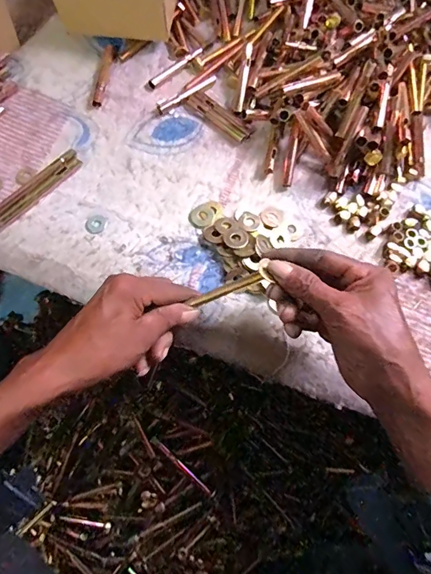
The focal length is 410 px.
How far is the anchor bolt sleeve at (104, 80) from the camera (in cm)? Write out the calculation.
Edges: (111, 45), (93, 108)
Physical size ≈ 7.7 cm
Size in the image = √((111 - 93)² + (108 - 45)²) = 66 px
Depth = focal length · physical size / size in the image = 410 · 7.7 / 66 = 47.8 cm
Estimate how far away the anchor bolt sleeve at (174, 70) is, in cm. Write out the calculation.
Edges: (147, 87), (203, 49)
Physical size ≈ 8.2 cm
Size in the image = √((203 - 147)² + (87 - 49)²) = 68 px
Depth = focal length · physical size / size in the image = 410 · 8.2 / 68 = 49.4 cm
